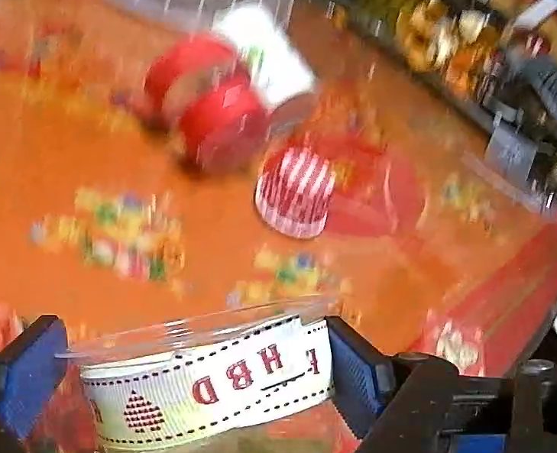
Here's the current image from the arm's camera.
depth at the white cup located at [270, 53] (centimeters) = 38.4
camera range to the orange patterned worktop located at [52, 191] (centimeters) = 29.2
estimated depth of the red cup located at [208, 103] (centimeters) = 32.2
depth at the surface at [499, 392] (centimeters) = 9.5
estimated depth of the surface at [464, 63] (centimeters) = 61.2
